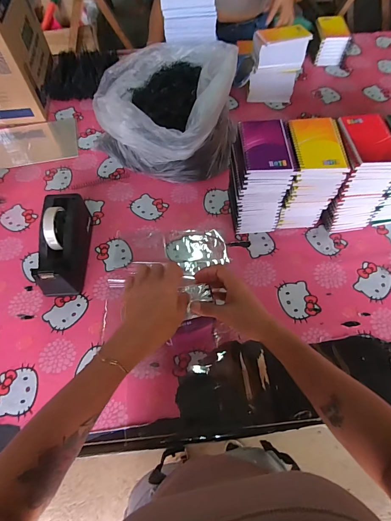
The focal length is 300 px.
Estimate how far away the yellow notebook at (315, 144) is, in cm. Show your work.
Edges: (288, 123), (348, 171)
True size ≈ 14.1 cm
Size in the image = √((348 − 288)² + (171 − 123)²) = 77 px
Distance = focal length × true size / size in the image = 300 × 14.1 / 77 = 54.9 cm
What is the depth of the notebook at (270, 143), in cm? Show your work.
Edges: (241, 147), (291, 147)
True size ≈ 9.0 cm
Size in the image = 291 − 241 = 50 px
Distance = focal length × true size / size in the image = 300 × 9.0 / 50 = 54.0 cm
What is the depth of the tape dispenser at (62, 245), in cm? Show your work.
Edges: (70, 193), (54, 297)
True size ≈ 21.5 cm
Size in the image = √((70 − 54)² + (297 − 193)²) = 105 px
Distance = focal length × true size / size in the image = 300 × 21.5 / 105 = 61.4 cm
